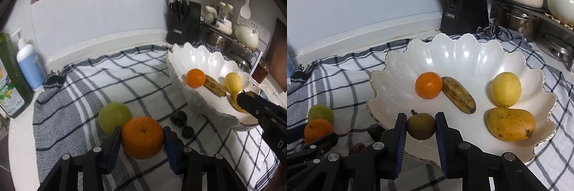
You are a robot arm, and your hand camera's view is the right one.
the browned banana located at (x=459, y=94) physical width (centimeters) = 3
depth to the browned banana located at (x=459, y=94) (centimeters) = 23
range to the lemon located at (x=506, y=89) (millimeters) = 205
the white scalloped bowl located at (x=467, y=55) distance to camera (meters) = 0.31
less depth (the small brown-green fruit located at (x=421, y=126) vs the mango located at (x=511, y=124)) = small brown-green fruit
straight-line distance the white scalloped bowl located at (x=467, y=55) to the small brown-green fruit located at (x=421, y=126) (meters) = 0.24
